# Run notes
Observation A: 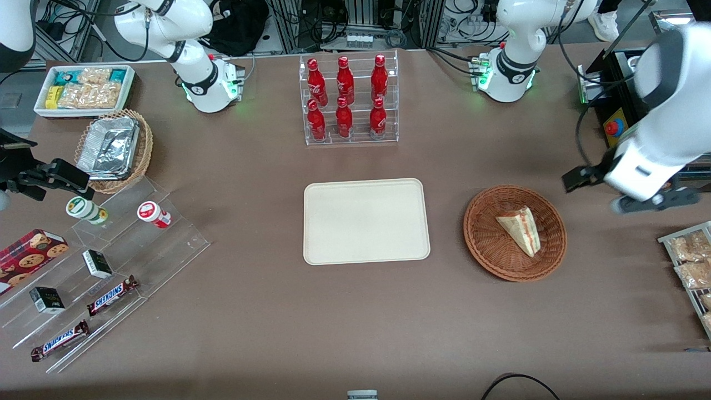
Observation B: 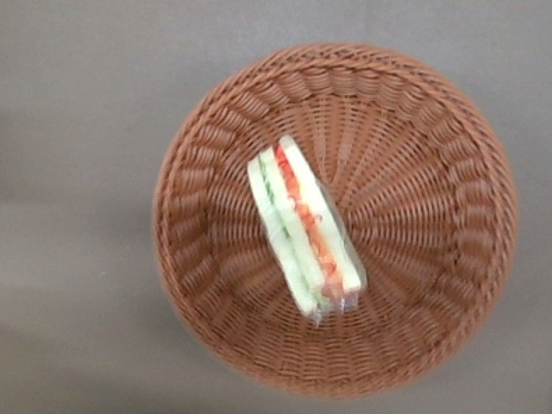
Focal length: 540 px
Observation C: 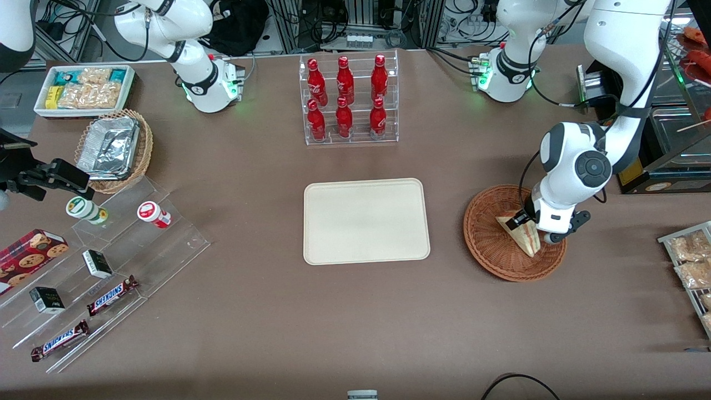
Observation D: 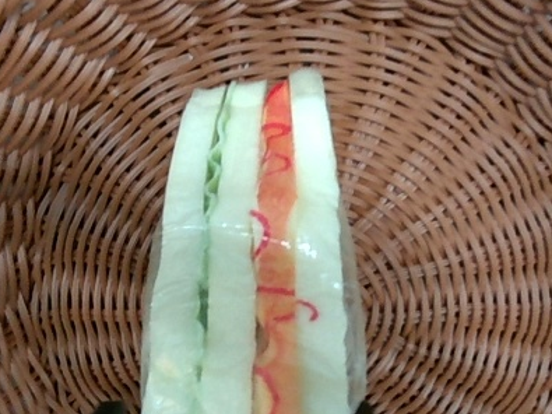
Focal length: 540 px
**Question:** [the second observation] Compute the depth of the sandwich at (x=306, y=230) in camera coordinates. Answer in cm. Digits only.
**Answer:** 39.5

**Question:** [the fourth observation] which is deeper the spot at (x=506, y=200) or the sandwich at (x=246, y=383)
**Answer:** spot at (x=506, y=200)

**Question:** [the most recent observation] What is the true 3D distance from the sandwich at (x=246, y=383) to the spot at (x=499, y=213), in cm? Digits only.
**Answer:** 13.2

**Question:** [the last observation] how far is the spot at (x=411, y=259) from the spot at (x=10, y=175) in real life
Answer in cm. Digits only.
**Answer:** 15.3

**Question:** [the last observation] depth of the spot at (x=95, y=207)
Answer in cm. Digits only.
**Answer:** 21.1

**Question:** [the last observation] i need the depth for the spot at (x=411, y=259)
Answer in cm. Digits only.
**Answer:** 20.8

